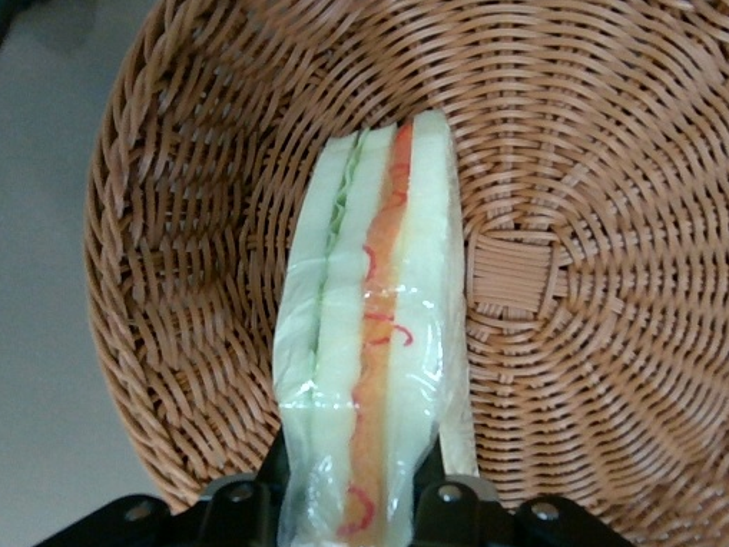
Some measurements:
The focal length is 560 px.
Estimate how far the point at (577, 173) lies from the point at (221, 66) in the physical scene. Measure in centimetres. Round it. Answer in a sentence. A straight line from the point at (221, 66) to the point at (577, 173) would be 13 cm long.
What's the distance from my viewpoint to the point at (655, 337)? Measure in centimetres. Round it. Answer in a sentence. The estimated depth of the point at (655, 337) from the camera is 20 cm.
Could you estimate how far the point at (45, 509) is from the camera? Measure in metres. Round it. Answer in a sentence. In this image, the depth of the point at (45, 509) is roughly 0.28 m.
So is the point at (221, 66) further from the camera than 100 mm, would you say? yes
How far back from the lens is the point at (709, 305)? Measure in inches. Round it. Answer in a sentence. The distance from the camera to the point at (709, 305) is 8 in.
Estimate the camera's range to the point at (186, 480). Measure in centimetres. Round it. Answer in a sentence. Measured from the camera, the point at (186, 480) is 20 cm away.
